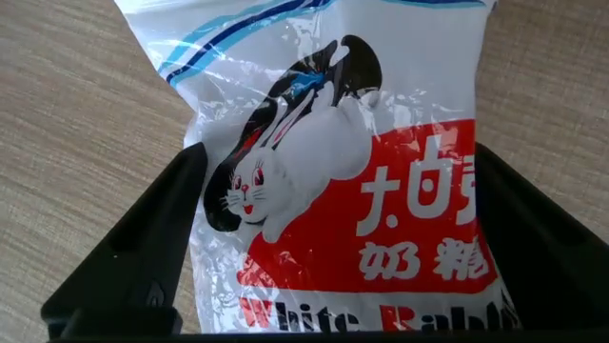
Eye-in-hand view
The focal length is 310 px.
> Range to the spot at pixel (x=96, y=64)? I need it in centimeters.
Approximately 13.8 centimeters.
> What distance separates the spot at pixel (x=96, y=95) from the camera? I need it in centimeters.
Depth: 13.9 centimeters.
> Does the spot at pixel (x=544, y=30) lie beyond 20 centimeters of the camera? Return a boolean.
false
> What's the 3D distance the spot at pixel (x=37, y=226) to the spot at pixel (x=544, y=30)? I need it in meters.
roughly 0.230 meters
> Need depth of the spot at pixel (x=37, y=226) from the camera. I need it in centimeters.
Approximately 14.6 centimeters.
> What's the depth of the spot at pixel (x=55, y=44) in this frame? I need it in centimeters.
It's 14.2 centimeters away.
